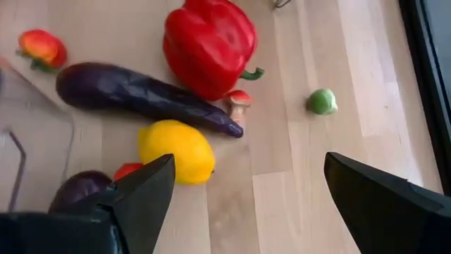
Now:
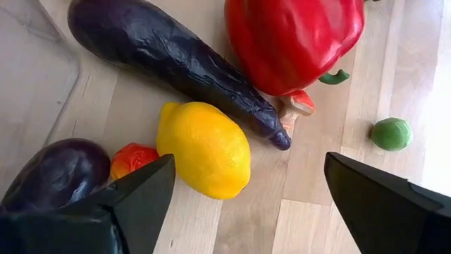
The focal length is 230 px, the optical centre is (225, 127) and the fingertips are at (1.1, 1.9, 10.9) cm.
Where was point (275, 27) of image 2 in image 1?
[195, 57]
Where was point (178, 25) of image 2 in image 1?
[132, 73]
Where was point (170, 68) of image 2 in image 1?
[135, 103]
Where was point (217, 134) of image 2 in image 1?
[179, 139]
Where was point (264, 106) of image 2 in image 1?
[212, 110]
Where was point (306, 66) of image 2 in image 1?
[224, 75]
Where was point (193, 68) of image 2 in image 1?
[150, 98]
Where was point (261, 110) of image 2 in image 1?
[210, 113]
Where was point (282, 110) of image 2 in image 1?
[231, 108]
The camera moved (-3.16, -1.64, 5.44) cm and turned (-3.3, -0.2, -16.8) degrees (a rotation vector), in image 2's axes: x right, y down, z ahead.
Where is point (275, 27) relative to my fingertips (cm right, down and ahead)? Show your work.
In image 1: (195, 57)
Lens distortion: small
Corrected for the turn = (195, 57) rotated by (3.3, 0.2, 16.8) degrees = (219, 37)
Disparity in x = 219 - 275 = -56 px
Pixels from centre = 219 - 225 = -6 px
Depth = (focal length * move right - pixels from centre * move ahead) / disparity = (230 * (-3.16) - (-6) * 5.44) / (-56) = (-726.8 - (-32.64)) / (-56) = -694.16 / (-56) = 12.4 cm
Right of the camera = (x - centre x) * depth / focal length = (275 - 225) * 12.4 / 230 = 2.7 cm
Down from the camera = (y - centre y) * depth / focal length = (27 - 127) * 12.4 / 230 = -5.4 cm
From the fingertips = (right, down, depth) - fingertips = (2.7, -5.4, 12.4) - (1.1, 1.9, 10.9) = (1.6, -7.3, 1.5) cm
Would closing now pinch that exact spot? no
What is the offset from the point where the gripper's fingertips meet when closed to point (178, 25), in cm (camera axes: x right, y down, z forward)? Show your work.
In image 1: (132, 73)
Lens distortion: small
Corrected for the turn = (132, 73) rotated by (3.3, 0.2, 16.8) degrees = (153, 34)
Disparity in x = 153 - 178 = -25 px
Pixels from centre = 153 - 225 = -72 px
Depth = (focal length * move right - pixels from centre * move ahead) / disparity = (230 * (-3.16) - (-72) * 5.44) / (-25) = (-726.8 - (-391.68)) / (-25) = -335.12 / (-25) = 13.4 cm
Right of the camera = (x - centre x) * depth / focal length = (178 - 225) * 13.4 / 230 = -2.7 cm
Down from the camera = (y - centre y) * depth / focal length = (25 - 127) * 13.4 / 230 = -5.9 cm
From the fingertips = (right, down, depth) - fingertips = (-2.7, -5.9, 13.4) - (1.1, 1.9, 10.9) = (-3.8, -7.8, 2.5) cm
Would closing now pinch that exact spot? no
